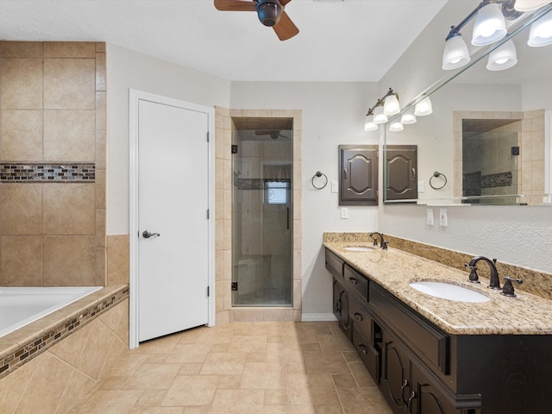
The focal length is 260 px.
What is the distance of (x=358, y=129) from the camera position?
273 centimetres

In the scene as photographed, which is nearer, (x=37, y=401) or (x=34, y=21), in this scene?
(x=37, y=401)

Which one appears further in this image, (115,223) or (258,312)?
(258,312)

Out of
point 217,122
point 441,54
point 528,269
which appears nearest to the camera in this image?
point 528,269

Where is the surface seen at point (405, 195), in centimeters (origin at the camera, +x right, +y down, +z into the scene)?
(111, -10, 221)

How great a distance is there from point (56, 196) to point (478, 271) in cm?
304

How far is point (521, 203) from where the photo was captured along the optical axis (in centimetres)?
119

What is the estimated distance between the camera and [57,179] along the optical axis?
2117 millimetres

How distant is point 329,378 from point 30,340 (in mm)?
1783

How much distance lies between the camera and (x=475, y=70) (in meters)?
1.42

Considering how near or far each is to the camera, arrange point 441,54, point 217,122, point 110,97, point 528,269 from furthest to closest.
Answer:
1. point 217,122
2. point 110,97
3. point 441,54
4. point 528,269

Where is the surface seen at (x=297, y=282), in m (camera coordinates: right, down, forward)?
(0.22, 0.80, 2.72)

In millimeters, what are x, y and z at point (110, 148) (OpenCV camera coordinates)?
(-1381, -487, 2160)

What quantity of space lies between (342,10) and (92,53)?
2.00 meters

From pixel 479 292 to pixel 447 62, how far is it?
1.27 meters

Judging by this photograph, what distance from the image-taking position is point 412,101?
6.72 ft

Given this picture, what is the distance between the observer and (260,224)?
3000 millimetres

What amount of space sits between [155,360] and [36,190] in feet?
5.55

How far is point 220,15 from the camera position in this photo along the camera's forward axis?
5.98 feet

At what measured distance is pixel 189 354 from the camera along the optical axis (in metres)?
2.11

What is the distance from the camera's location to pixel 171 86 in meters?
2.40

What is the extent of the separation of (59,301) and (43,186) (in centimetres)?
93

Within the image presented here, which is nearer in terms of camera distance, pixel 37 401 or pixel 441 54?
pixel 37 401
